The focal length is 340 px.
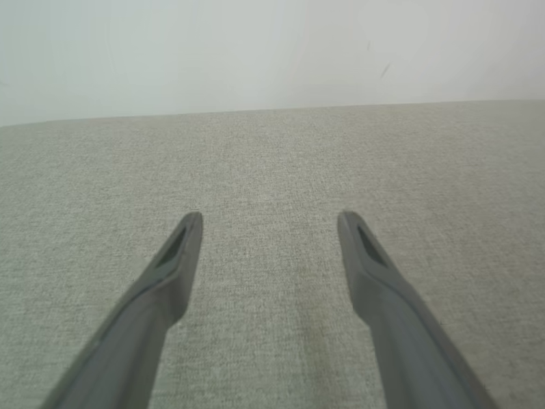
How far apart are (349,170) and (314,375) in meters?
0.151

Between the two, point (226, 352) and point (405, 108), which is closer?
point (226, 352)

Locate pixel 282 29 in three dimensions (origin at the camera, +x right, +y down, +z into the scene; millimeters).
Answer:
(15, -249, 476)

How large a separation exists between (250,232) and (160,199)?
0.230 feet

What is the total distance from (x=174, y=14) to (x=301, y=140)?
0.307m

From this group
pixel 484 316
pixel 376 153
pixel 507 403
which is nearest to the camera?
pixel 507 403

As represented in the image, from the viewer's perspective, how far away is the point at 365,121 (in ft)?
1.058

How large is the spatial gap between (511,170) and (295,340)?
0.714 ft

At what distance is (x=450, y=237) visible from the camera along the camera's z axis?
0.621ft

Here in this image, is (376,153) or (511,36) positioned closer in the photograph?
(376,153)

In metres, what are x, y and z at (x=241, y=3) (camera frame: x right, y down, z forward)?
(-0.042, -0.273, 0.454)

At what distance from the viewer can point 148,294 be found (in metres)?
0.075

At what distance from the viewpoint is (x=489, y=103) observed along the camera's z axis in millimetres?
370

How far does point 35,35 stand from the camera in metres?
0.440

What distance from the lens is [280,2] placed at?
45.8cm

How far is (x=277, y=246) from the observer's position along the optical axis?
182mm

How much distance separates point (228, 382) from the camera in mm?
129

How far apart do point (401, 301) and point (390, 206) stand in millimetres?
144

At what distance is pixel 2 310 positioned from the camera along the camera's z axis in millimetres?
154

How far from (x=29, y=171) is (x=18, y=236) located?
87 mm

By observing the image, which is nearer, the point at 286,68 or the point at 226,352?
the point at 226,352

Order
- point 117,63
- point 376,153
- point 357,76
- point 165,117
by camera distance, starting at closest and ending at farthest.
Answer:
point 376,153 < point 165,117 < point 117,63 < point 357,76

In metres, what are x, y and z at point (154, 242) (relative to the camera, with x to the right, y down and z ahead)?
(-0.066, 0.022, 0.186)
